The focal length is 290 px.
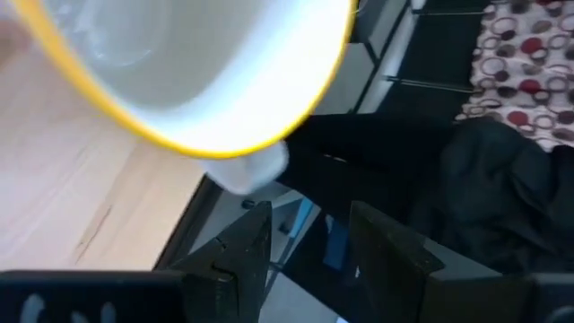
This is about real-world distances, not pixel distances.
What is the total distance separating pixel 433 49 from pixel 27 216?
2.426 metres

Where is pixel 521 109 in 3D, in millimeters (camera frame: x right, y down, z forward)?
(1301, -301, 1608)

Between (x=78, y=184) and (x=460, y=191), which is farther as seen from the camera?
(x=460, y=191)

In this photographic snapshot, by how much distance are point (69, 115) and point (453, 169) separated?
25.04 inches

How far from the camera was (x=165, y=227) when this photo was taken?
189 mm

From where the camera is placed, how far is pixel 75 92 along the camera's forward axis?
0.133m

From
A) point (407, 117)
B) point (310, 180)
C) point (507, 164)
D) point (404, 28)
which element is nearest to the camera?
point (507, 164)

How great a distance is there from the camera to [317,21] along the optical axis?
0.093m

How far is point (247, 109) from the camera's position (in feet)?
0.277

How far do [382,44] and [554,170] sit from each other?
173.1 cm

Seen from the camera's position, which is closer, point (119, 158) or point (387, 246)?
point (387, 246)

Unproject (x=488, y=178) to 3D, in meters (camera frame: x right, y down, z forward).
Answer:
(0.385, 0.029, 0.556)

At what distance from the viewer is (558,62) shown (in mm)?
1583

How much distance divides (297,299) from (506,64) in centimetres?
212.0

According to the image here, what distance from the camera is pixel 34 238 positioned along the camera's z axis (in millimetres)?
138

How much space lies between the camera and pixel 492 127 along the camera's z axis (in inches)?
24.39

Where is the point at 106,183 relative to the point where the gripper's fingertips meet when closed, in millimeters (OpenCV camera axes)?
(-108, -8, 45)

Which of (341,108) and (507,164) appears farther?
(341,108)

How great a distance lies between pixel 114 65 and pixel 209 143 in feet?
0.339

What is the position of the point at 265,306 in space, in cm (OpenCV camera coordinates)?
(-16.0, 94.4, 191.6)

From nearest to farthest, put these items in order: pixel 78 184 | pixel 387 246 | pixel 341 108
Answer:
1. pixel 387 246
2. pixel 78 184
3. pixel 341 108

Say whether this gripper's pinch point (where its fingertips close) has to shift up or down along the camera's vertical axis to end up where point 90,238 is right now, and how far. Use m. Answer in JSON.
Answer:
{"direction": "down", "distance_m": 0.022}

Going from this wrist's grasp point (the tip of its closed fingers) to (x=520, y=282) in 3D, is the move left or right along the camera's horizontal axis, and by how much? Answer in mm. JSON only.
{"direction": "right", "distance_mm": 22}

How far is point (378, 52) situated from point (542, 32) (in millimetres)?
912

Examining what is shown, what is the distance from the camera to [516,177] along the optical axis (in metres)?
0.526

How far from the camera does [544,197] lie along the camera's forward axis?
49.9 cm

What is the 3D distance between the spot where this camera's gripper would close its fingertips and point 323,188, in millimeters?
752
